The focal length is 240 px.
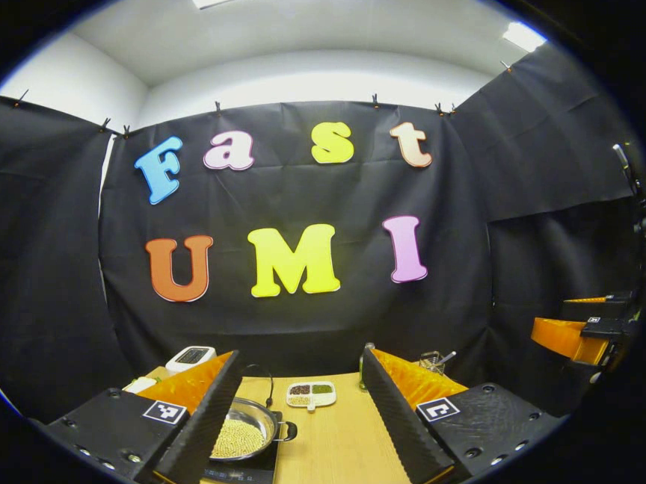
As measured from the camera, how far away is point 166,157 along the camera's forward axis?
86.8 cm

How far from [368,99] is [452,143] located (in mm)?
513

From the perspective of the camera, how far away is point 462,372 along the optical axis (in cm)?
84.1

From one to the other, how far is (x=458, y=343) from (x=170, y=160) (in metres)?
1.59

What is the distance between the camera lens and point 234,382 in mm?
112

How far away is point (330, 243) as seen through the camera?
0.90m

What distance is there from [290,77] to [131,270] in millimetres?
1512

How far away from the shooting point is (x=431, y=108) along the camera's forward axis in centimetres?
108.1

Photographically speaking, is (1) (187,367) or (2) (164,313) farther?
(2) (164,313)

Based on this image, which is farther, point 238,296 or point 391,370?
point 238,296

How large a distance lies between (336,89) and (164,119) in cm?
105.9

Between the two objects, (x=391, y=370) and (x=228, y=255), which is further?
(x=228, y=255)

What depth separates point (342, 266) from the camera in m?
0.90

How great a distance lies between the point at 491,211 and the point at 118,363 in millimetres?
1853

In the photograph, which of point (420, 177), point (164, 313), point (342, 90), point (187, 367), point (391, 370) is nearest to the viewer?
point (391, 370)

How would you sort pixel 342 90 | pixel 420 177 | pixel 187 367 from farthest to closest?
pixel 342 90
pixel 420 177
pixel 187 367

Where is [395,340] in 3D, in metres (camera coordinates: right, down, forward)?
(0.307, 0.453, 0.877)

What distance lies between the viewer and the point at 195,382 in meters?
0.09

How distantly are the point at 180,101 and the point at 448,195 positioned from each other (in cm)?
175.3

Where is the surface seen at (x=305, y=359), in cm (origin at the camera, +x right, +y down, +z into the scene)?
(-6.1, 52.2, 83.0)

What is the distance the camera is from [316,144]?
0.95 meters

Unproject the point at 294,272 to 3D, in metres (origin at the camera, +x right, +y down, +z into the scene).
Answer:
(-0.106, 0.131, 0.876)

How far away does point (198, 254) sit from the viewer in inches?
33.08
